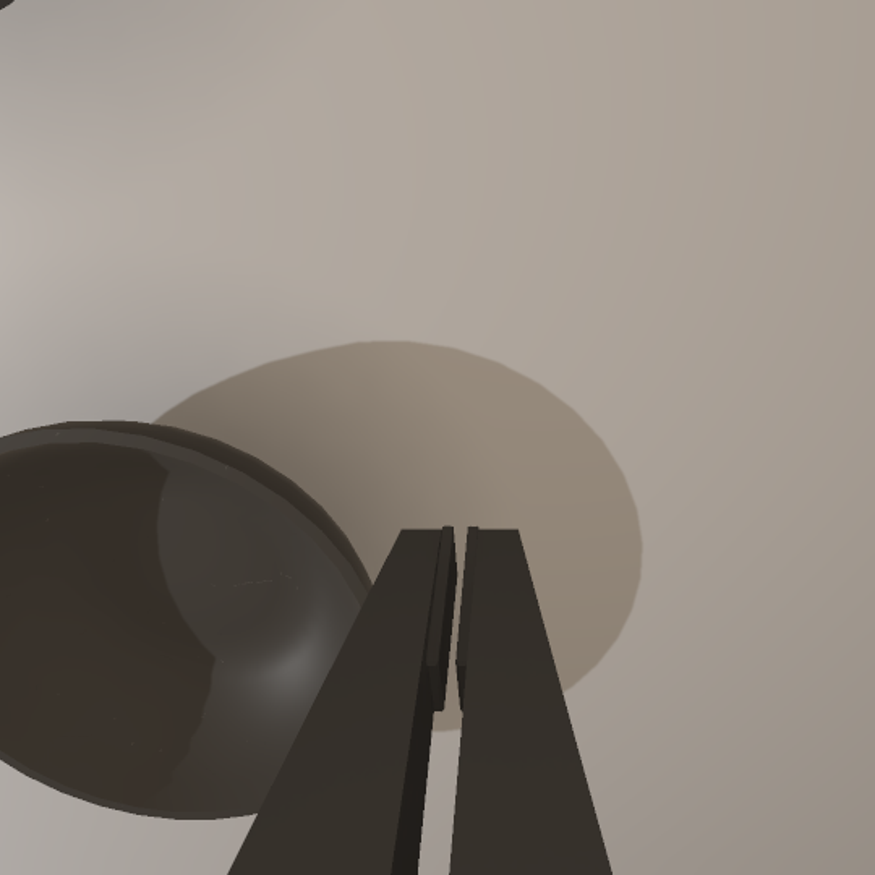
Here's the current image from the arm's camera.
Depth-wise, along the approach, the bowl at 135,613 lies in front of the fingers by 2.0 inches.
The off-center distance of the bowl at 135,613 from the gripper centerline is 3.8 inches to the left.
Distance from the claw tips to point 109,783 is estimated at 5.8 inches.
